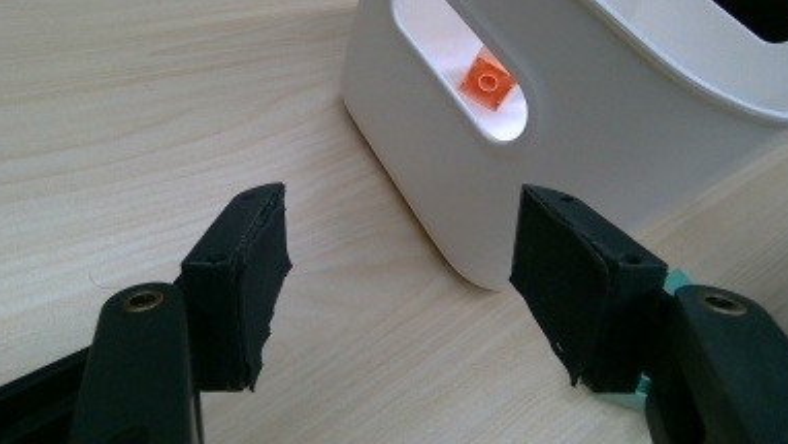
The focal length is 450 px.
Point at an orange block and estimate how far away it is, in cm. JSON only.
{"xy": [487, 85], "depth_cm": 30.3}
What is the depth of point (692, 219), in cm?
31.1
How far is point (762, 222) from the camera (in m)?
0.33
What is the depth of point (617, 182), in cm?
13.9
